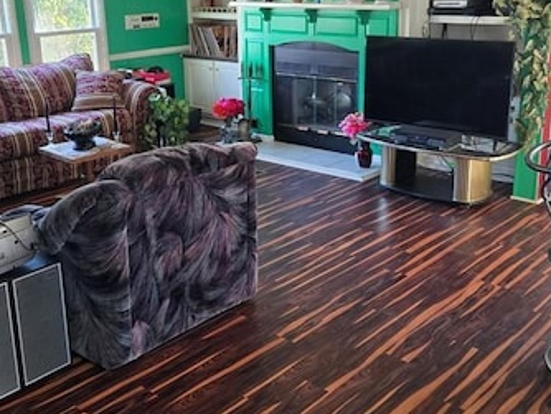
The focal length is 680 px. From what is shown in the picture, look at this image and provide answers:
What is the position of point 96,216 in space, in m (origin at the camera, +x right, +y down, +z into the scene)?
(-0.72, 0.04, 2.74)

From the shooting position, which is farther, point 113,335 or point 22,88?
point 22,88

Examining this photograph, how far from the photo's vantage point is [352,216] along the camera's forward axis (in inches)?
192

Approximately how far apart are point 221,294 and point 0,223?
3.77 feet

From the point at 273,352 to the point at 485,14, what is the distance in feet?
10.7

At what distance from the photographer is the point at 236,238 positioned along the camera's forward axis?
346 cm

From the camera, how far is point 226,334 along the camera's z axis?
3365mm

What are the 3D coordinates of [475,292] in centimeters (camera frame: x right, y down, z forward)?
(108, 46, 374)

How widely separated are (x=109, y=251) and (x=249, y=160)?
0.88m

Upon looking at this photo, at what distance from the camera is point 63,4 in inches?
265

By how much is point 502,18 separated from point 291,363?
3.12 m

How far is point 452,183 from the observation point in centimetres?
519

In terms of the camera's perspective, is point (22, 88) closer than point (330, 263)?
No

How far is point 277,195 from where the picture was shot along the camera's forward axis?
17.5ft

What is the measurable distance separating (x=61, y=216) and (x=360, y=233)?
2.33 metres

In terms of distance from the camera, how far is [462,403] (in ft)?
9.29

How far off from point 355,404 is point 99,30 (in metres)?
5.44

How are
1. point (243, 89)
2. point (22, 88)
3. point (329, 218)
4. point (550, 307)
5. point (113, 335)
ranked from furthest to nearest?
point (243, 89) > point (22, 88) > point (329, 218) > point (550, 307) > point (113, 335)

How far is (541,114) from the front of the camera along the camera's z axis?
4.70 metres

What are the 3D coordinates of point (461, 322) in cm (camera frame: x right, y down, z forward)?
(92, 57, 344)

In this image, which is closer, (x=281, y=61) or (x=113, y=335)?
(x=113, y=335)

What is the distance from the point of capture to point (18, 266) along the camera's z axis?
286 centimetres

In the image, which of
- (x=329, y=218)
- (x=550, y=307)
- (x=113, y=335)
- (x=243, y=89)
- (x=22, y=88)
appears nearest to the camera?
(x=113, y=335)
